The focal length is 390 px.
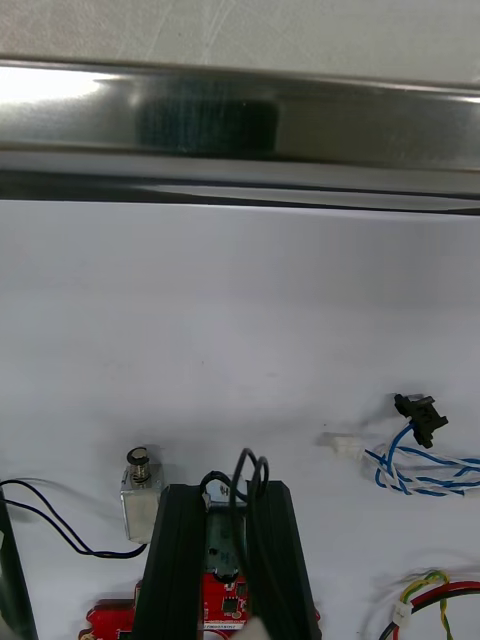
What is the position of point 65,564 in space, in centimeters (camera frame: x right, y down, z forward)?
(-5.6, 8.7, 13.3)

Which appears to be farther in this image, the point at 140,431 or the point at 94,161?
the point at 140,431

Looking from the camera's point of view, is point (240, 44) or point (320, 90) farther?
point (240, 44)

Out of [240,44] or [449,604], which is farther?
[449,604]

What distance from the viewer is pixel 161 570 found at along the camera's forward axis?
0.248 ft

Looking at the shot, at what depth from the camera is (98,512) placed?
12.4 cm

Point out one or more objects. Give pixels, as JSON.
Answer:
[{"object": "looped black cable", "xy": [243, 470]}]

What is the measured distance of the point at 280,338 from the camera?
0.336 feet

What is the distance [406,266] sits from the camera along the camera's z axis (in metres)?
0.097

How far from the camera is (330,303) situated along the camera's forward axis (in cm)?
9.9

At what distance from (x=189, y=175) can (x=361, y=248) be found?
4.7 centimetres

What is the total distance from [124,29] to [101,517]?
132 millimetres

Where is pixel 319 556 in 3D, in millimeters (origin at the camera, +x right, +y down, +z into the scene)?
(32, 88, 139)

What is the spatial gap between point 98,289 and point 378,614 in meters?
0.168

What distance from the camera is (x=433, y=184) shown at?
6.9 centimetres

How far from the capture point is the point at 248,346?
4.05 inches

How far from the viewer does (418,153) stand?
0.059 m

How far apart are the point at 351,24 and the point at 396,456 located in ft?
0.380
